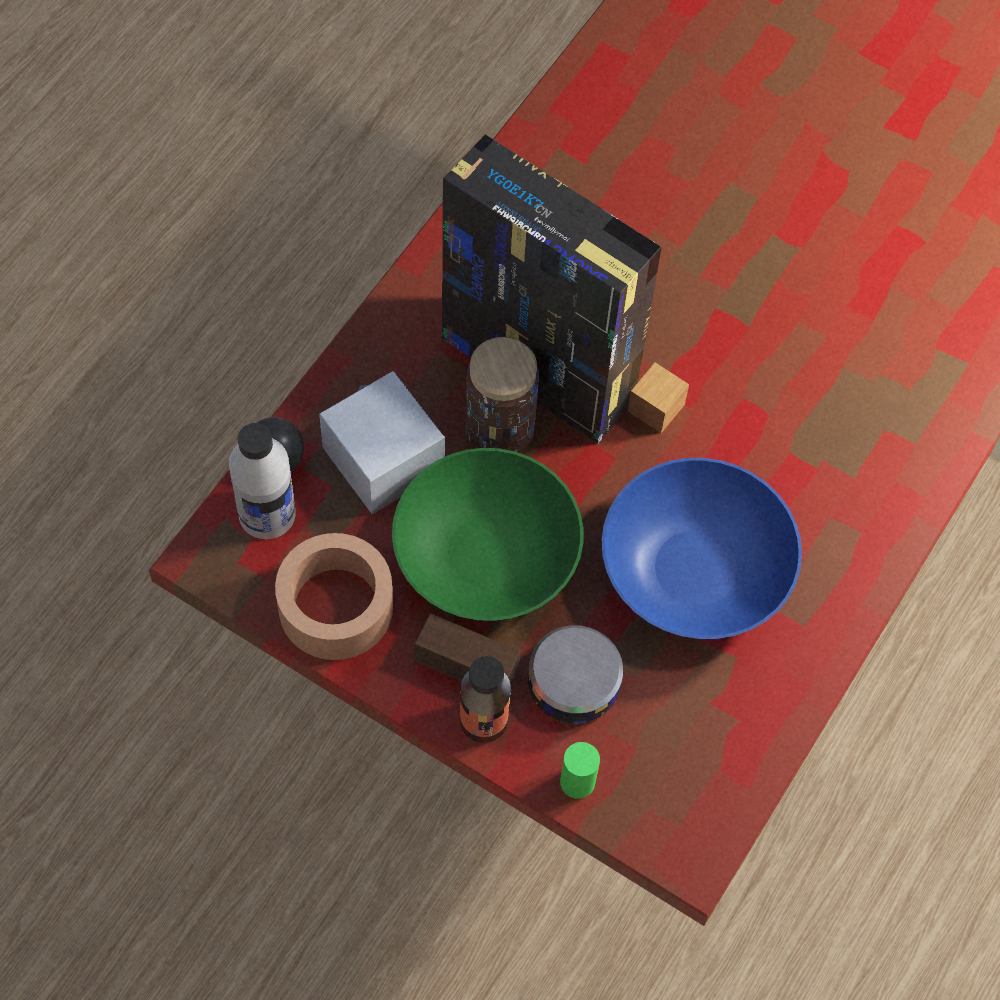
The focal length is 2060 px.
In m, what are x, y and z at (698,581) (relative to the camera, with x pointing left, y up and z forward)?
(-0.185, -0.076, 1.926)

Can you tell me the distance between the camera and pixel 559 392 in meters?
1.963

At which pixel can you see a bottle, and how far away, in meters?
[484,700], 1.772 meters

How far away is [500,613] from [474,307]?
29.3 cm

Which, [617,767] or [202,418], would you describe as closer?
[617,767]

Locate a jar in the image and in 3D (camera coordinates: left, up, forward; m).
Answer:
[501,395], at (-0.001, 0.095, 1.875)

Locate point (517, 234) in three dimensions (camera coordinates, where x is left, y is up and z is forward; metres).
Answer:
(-0.015, 0.230, 1.789)

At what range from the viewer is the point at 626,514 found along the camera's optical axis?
192.6cm

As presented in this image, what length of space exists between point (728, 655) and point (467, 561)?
257mm

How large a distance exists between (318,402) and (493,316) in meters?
0.200

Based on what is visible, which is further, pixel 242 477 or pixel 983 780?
pixel 983 780

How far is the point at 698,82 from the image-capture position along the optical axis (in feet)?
7.191

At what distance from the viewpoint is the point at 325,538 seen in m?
1.887

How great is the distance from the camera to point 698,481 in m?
1.944

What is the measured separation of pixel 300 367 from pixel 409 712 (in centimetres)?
126.3

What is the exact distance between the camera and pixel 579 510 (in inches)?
75.13

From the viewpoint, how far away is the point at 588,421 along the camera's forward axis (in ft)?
6.463

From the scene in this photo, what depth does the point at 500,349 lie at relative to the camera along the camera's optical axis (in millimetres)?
1893

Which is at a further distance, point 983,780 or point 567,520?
point 983,780
